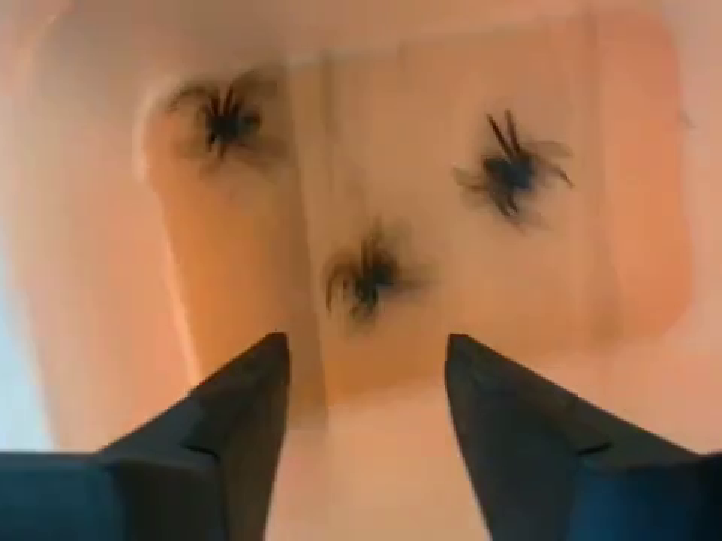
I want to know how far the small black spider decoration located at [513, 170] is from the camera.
152mm

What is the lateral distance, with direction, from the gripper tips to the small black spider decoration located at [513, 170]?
48mm right

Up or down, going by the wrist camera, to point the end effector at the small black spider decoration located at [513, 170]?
up

